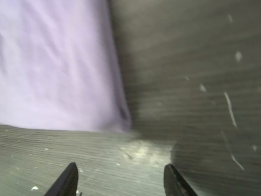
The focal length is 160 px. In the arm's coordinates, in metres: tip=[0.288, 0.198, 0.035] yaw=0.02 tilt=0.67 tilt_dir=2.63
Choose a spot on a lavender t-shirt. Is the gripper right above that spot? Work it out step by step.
Lavender t-shirt: pixel (31, 36)
Spot straight below the gripper: (136, 153)
Gap right in the image ≈ -0.067 m
Gap up in the image ≈ 0.076 m
Image right, in the arm's axes = (cos(yaw), sin(yaw)) = (cos(0.02), sin(0.02)) = (1.000, 0.020)
Image up, in the arm's axes = (-sin(yaw), cos(yaw)) = (-0.020, 1.000)
Move = gap right × image right + gap up × image up = -0.067 × (1.000, 0.020) + 0.076 × (-0.020, 1.000) = (-0.069, 0.075) m
Goal = tip + move = (0.288, 0.198) + (-0.069, 0.075) = (0.219, 0.273) m
Length of the move = √((-0.069)² + 0.075²) = 0.102 m
Lined up (within 0.02 m)? 0.102 ≥ 0.02, so no
